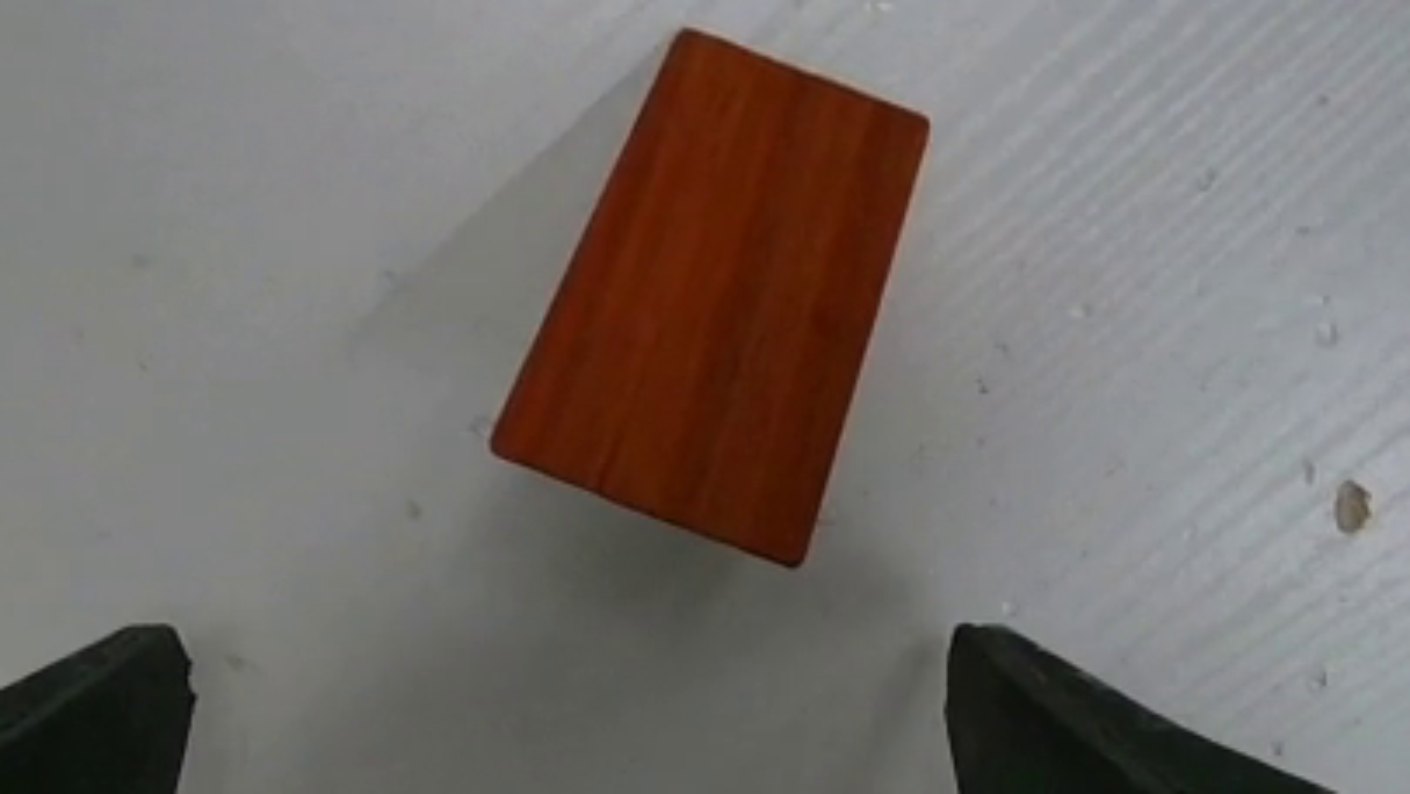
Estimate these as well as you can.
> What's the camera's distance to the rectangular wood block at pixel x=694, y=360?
about 12.5 centimeters
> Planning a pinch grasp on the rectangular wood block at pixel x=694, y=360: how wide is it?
about 2.9 centimeters
